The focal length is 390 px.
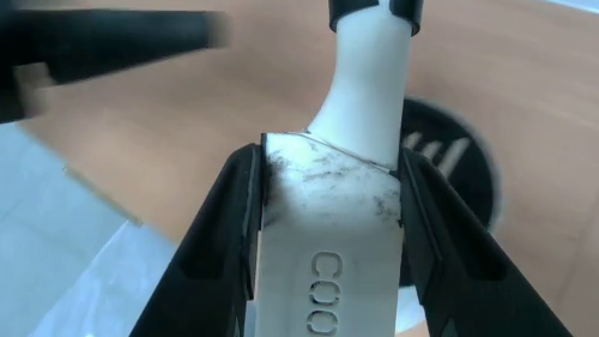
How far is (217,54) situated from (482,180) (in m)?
0.54

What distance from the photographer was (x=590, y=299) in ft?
1.33

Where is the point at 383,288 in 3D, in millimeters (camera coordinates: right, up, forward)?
(28, -39, 128)

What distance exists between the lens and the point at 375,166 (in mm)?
126

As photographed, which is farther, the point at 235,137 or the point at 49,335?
the point at 49,335

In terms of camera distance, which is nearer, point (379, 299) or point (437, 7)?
point (379, 299)

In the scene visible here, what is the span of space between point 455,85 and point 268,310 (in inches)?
20.83

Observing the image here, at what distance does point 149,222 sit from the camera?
529 mm

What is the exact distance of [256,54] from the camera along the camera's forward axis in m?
0.66

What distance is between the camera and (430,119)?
28.4cm

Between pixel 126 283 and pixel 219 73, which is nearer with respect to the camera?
pixel 219 73

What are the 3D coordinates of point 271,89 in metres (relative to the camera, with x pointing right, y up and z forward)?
(-0.045, 0.125, 0.617)

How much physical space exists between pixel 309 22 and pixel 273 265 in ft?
2.07

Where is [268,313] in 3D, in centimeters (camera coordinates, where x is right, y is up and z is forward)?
(-1.0, -4.7, 12.7)

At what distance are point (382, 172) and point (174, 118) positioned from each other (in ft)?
1.79

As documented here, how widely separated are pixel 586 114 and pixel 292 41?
0.44 m

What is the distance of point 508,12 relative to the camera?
0.63 m

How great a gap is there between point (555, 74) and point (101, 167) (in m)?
0.68

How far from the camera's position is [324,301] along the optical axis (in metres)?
0.13

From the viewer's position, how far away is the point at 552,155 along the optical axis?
490 mm

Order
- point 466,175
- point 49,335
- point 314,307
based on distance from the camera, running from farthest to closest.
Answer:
point 49,335
point 466,175
point 314,307

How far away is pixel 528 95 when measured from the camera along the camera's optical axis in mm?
539

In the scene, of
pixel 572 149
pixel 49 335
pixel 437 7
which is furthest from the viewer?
pixel 49 335
